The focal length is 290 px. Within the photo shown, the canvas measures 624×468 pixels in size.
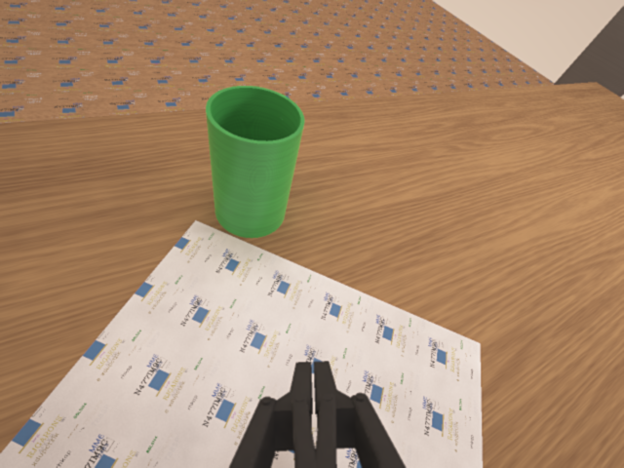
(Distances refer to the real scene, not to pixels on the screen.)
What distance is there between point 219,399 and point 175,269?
0.367 feet

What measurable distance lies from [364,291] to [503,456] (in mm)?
161

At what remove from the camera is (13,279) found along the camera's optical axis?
0.220 meters

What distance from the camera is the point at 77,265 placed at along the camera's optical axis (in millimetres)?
235

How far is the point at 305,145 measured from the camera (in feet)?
1.271

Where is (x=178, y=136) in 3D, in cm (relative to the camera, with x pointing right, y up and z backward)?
(-16.0, 11.7, -34.6)

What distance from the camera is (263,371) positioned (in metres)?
0.219

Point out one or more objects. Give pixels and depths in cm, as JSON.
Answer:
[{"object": "mug", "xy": [250, 164], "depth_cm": 20.9}]

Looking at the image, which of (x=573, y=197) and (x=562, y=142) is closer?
(x=573, y=197)

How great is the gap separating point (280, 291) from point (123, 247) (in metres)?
0.143

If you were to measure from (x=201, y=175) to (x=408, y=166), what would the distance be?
0.906 ft

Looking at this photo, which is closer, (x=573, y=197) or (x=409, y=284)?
(x=409, y=284)

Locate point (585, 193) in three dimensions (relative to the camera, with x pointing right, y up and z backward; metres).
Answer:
(0.445, 0.066, -0.469)

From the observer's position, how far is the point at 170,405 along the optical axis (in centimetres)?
19.5

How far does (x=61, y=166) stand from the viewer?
28.7 cm

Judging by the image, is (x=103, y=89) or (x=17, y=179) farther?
(x=103, y=89)

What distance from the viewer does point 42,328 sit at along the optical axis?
0.206m

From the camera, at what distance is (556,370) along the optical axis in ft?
0.893
